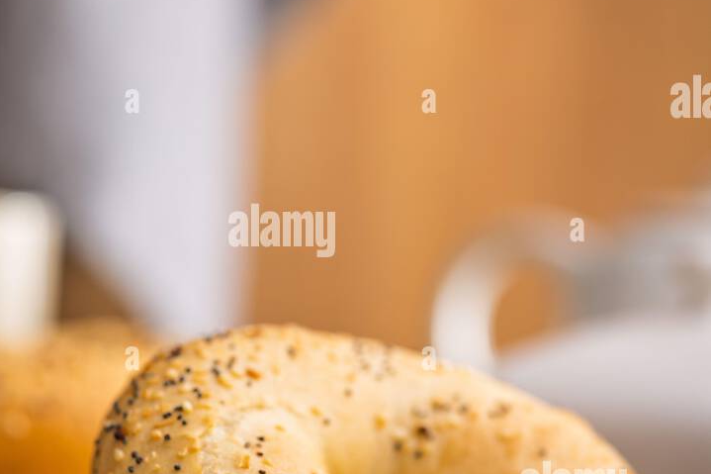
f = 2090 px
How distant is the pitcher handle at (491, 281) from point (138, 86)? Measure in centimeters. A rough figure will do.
23 cm.
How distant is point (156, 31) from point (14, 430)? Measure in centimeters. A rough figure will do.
28 cm.
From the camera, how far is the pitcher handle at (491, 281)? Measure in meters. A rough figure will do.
0.50 m.
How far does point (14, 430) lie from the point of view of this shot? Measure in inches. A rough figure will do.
18 in.
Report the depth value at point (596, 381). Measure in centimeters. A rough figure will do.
44 cm.
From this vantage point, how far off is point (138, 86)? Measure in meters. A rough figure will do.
0.70 m.
